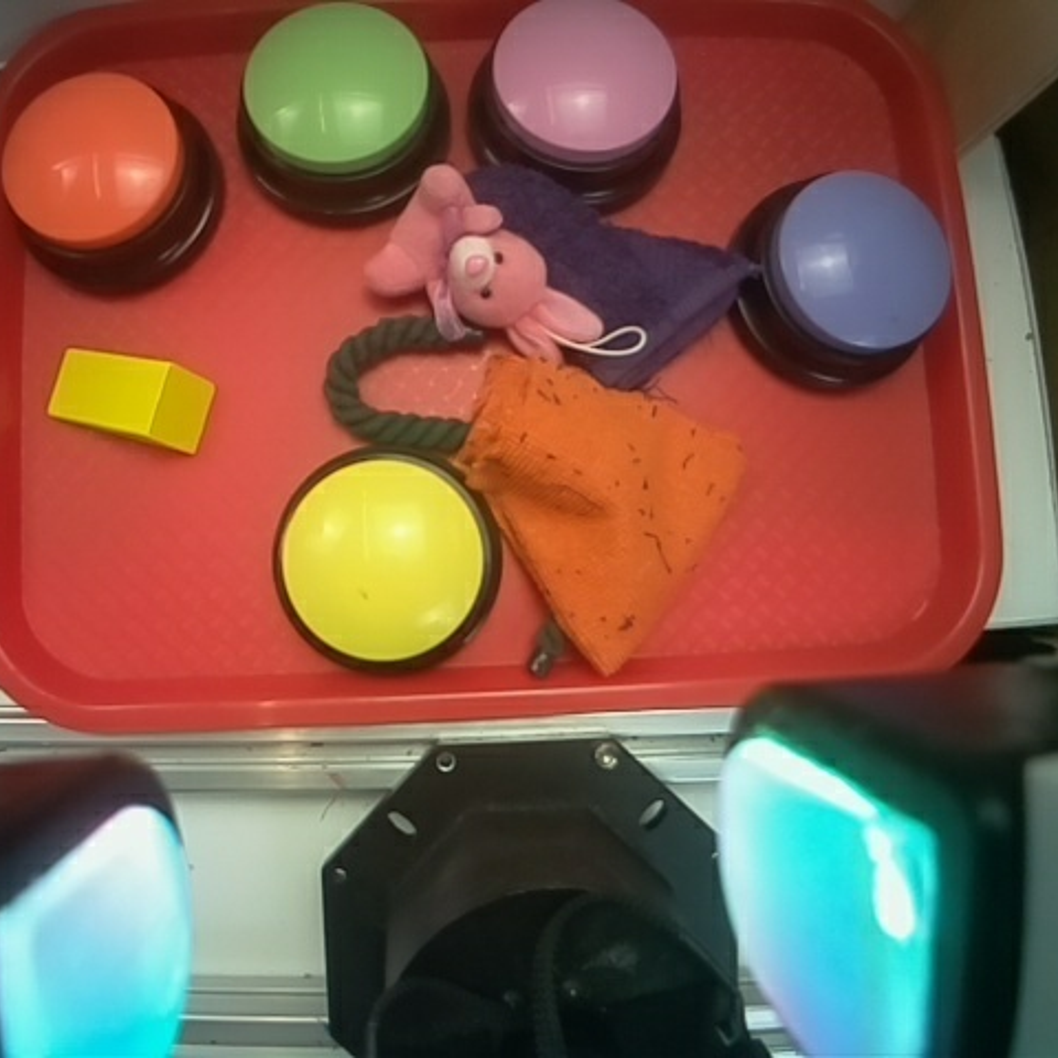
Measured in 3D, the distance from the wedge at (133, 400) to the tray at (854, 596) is 30 centimeters.
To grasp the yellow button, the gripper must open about 8 centimeters.
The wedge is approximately 3 centimeters in width.
